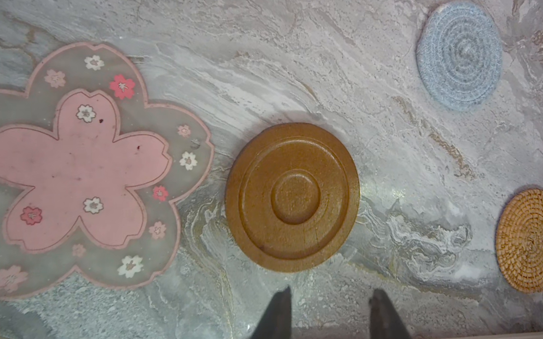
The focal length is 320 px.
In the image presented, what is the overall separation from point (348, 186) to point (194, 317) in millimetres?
147

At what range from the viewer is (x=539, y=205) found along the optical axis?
0.319 m

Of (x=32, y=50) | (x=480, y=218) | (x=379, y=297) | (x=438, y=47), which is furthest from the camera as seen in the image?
(x=480, y=218)

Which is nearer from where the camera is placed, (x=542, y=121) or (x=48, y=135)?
(x=48, y=135)

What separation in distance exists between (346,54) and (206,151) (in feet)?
0.455

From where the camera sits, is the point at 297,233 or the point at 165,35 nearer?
the point at 165,35

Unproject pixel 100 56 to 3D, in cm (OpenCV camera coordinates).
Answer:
(-11.1, -7.2, 23.0)

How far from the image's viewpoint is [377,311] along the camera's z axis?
8.4 centimetres

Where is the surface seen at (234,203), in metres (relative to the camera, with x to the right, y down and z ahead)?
(-0.024, 0.022, 0.248)

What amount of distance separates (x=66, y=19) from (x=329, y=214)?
0.738 ft

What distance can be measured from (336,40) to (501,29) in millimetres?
200

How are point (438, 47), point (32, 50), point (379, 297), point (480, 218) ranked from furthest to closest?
point (480, 218) → point (438, 47) → point (32, 50) → point (379, 297)

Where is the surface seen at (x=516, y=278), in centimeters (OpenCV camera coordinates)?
(26.6, 11.2, 31.9)

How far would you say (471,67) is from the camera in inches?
11.15

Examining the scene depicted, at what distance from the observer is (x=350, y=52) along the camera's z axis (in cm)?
26.6

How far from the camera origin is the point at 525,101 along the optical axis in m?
0.308

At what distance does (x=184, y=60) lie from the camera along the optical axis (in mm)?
242

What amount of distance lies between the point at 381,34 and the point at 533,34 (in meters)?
0.204

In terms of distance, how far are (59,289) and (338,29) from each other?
26.5cm

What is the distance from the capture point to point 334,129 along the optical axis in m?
0.270

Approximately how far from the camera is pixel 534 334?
31.9cm

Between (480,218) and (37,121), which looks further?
(480,218)

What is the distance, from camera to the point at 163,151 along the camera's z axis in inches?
9.58
